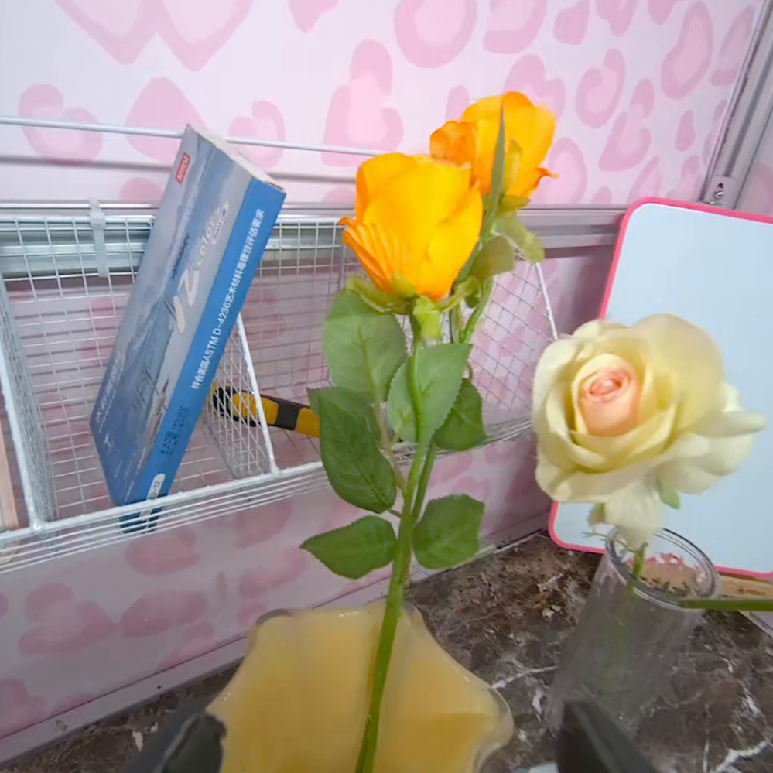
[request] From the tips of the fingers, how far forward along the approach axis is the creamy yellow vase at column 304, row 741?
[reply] 12.7 cm
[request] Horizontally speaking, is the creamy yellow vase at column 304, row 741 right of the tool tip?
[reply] no
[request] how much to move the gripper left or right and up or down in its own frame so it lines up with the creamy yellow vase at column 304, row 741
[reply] left 4.7 cm; down 19.1 cm
